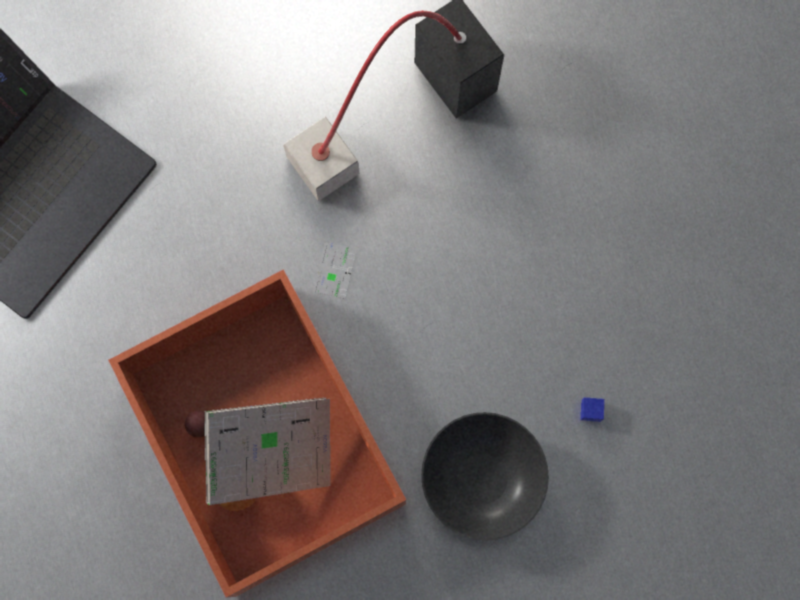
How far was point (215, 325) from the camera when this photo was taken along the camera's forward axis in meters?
2.079

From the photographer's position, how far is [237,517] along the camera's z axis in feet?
6.738

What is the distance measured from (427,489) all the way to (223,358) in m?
0.393

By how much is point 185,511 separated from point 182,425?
186 mm

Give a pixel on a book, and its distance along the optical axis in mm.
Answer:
(267, 450), 1986 mm

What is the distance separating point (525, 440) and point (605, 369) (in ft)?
0.608

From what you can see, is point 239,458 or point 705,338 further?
point 705,338

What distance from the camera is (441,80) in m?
2.129

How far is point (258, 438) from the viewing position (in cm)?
197.6

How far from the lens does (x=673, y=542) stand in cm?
204.8

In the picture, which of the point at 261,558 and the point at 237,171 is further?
the point at 237,171

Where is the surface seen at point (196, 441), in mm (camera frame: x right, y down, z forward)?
(-323, 225, 2079)

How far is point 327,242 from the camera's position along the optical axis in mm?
2151

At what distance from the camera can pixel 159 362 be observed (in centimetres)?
210.7

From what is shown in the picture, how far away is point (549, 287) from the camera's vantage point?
2136mm

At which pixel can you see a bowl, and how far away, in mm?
(485,476), 2066 mm

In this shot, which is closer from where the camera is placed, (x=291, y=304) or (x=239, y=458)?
(x=239, y=458)

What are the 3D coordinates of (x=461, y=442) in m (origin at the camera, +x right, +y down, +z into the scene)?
(0.097, 0.225, 2.066)

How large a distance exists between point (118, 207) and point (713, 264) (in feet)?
3.221
